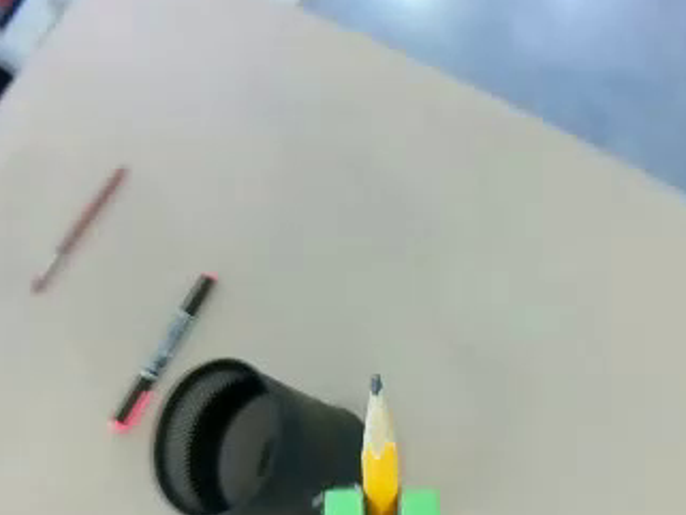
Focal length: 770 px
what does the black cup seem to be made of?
metal mesh

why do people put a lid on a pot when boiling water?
it traps the heat so the water boils faster.

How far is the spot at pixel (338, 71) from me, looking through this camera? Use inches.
Maybe 22.4 inches.

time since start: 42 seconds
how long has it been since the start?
42 seconds

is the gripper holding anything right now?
yes, it's holding a yellow pencil with the tip pointing up.

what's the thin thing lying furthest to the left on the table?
a reddish pen or brush

